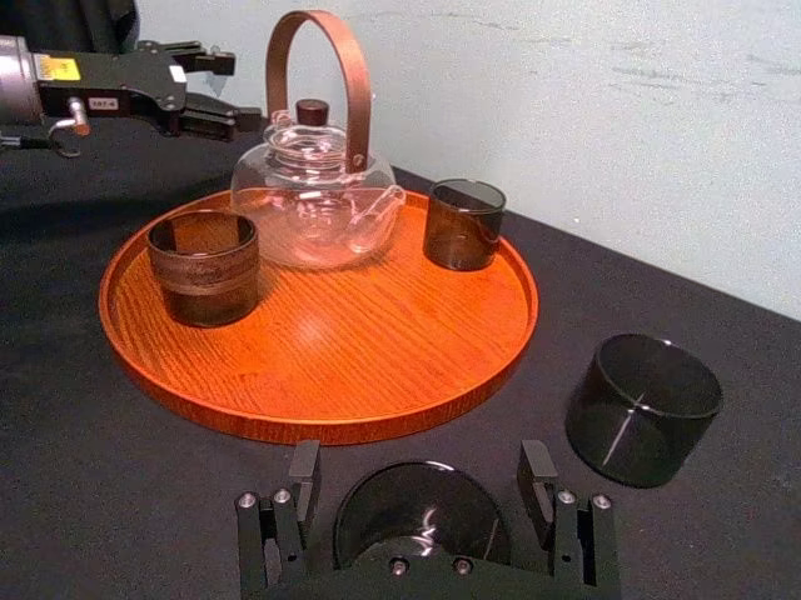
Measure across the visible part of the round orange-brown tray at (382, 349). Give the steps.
Actual span ≈ 29.3 cm
Edges: (114, 349), (538, 300)
Apparent span = √((538 - 114)² + (349 - 300)²) = 427 px
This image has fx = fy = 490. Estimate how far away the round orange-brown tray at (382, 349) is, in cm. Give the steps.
Distance = focal length × actual span / apparent span = 490 × 29.3 / 427 = 33.6 cm
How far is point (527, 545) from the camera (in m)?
0.24
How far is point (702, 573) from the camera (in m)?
0.23
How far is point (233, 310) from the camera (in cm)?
34.0
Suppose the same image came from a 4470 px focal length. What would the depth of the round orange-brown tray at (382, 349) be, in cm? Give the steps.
Distance = focal length × actual span / apparent span = 4470 × 29.3 / 427 = 306.7 cm
